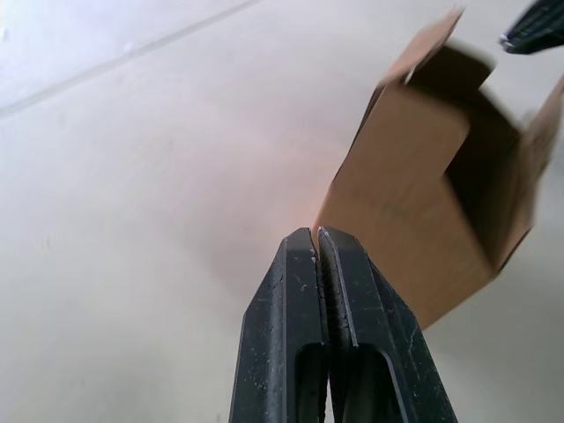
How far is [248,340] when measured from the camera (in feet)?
0.197

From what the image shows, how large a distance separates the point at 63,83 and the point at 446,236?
221 millimetres

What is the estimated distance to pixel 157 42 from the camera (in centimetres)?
25.0

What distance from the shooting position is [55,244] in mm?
146

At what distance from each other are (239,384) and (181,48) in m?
0.257

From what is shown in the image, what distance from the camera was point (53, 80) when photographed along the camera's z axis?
202 millimetres

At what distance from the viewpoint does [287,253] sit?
0.247 ft

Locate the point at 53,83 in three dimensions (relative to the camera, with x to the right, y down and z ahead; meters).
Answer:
(-0.134, -0.075, 0.201)

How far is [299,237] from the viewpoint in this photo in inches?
3.29

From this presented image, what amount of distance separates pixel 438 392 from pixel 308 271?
3.0cm

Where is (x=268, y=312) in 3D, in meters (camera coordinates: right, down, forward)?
(-0.003, 0.019, 0.065)

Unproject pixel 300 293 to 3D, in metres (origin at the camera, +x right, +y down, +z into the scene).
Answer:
(0.003, 0.015, 0.066)

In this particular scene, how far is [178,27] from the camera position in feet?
0.876

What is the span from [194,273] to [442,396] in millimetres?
117

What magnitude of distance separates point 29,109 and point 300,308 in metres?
0.200

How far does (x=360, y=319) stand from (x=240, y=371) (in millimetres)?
22

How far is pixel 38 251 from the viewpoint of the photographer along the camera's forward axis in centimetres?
14.2

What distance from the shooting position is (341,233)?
8.3 cm
